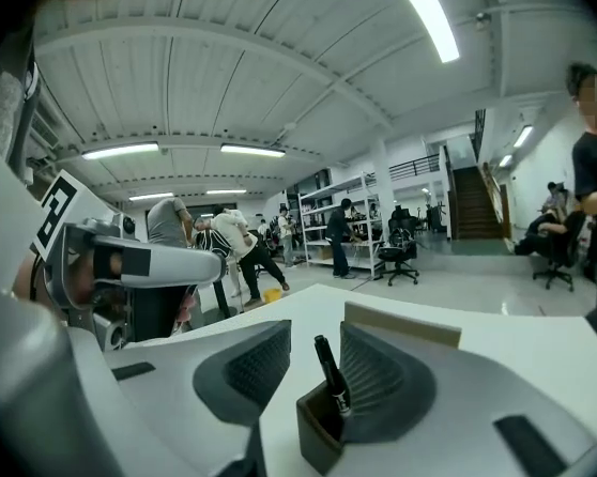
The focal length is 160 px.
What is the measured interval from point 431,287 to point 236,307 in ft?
9.45

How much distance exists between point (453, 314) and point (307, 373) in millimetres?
336

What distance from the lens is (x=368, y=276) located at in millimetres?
2644

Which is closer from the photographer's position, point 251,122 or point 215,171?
point 251,122

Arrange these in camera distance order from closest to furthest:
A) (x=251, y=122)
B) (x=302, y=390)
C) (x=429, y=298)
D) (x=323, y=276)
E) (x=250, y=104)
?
(x=302, y=390), (x=429, y=298), (x=250, y=104), (x=251, y=122), (x=323, y=276)

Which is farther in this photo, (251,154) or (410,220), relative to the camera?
(251,154)

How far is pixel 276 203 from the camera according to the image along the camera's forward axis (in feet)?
18.14

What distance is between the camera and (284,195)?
5517 mm

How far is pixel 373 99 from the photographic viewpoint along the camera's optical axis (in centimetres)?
190.8

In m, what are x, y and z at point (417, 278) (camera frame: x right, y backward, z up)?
(1.870, -2.116, -0.625)

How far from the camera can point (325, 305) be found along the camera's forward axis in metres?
0.46

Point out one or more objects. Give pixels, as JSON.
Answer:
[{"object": "dark brown pen holder", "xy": [317, 436]}, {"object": "black pen", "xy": [330, 372]}]

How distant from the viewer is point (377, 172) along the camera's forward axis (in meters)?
2.84

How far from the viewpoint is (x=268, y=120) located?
237.7 centimetres

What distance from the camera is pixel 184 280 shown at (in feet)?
0.35

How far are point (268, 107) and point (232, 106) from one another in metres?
0.52

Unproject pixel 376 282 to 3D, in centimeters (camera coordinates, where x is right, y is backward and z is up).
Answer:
(122.6, -233.6, -70.4)

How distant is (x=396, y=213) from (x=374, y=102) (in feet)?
6.12
